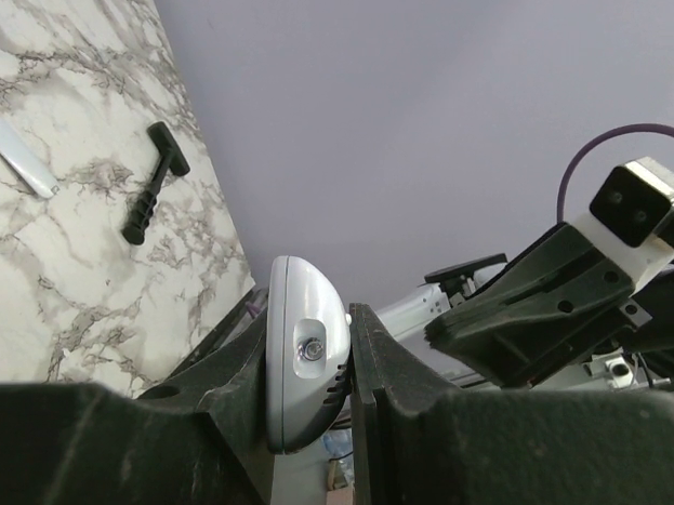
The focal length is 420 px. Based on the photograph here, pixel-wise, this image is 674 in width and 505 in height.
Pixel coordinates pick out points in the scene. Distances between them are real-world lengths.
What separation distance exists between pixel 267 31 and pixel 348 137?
0.234 m

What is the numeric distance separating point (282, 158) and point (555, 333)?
2.053 ft

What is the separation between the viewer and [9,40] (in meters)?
0.341

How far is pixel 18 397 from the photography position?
0.110 feet

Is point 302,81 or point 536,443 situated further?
point 302,81

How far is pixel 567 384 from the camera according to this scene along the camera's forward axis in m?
0.796

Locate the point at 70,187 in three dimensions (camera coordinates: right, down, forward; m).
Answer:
(-0.225, -0.055, 0.357)

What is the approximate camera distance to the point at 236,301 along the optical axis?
2.188 ft

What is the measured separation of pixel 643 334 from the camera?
0.967 ft

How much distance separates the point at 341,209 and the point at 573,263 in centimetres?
57.0

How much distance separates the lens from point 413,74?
2.446 feet

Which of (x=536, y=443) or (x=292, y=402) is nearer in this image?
(x=536, y=443)

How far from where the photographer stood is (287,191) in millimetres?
798

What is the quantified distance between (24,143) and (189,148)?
36.3 centimetres

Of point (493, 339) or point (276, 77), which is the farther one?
point (276, 77)

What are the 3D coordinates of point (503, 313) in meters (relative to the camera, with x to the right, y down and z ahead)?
(0.091, 0.033, 0.230)

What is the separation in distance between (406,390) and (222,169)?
0.773m

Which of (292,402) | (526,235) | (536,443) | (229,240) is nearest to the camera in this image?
(536,443)

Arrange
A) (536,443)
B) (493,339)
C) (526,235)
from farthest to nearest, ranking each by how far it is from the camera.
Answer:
1. (526,235)
2. (493,339)
3. (536,443)

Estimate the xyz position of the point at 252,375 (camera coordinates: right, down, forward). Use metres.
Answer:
(-0.017, 0.025, 0.086)

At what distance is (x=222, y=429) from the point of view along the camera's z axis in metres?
0.062

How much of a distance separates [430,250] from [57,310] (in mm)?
631

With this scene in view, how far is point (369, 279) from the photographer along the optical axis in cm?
82.4
